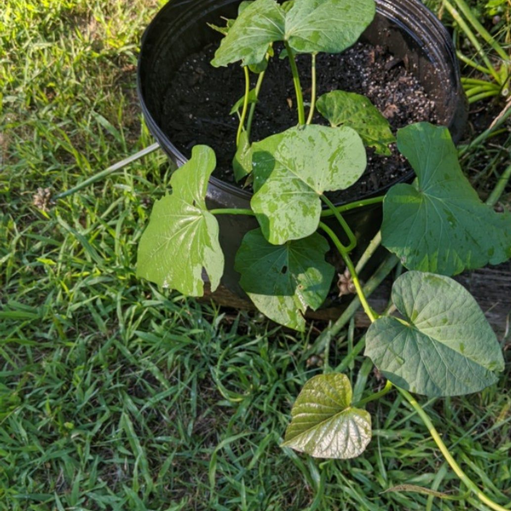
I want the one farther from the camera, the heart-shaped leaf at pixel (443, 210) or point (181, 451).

point (181, 451)

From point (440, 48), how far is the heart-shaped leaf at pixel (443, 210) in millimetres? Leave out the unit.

235

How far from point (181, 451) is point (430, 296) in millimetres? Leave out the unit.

360

